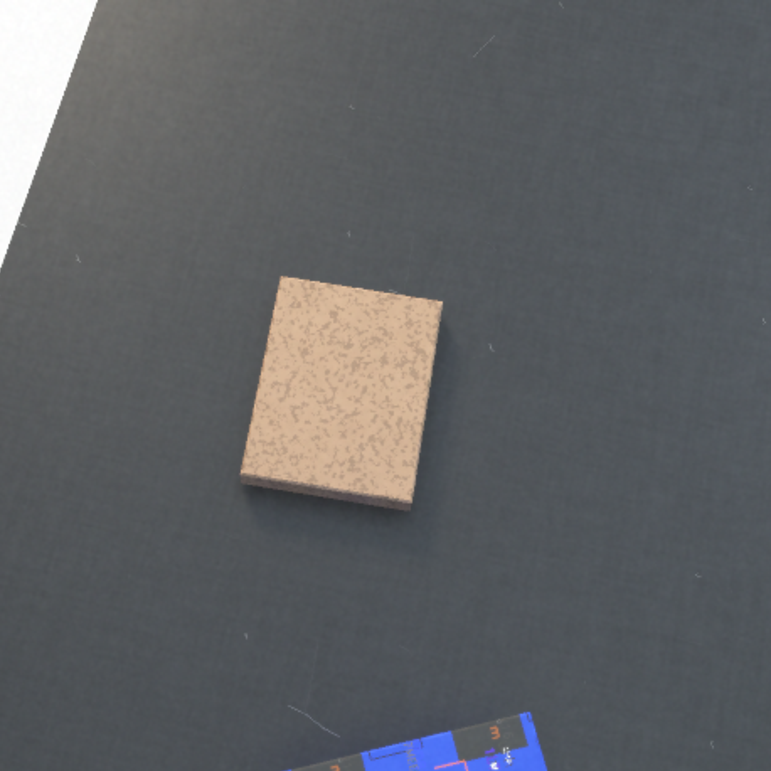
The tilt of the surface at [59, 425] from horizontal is 0 deg.
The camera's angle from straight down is 23 deg.
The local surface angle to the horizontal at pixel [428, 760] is 0 deg.
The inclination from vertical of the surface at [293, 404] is 90 deg.
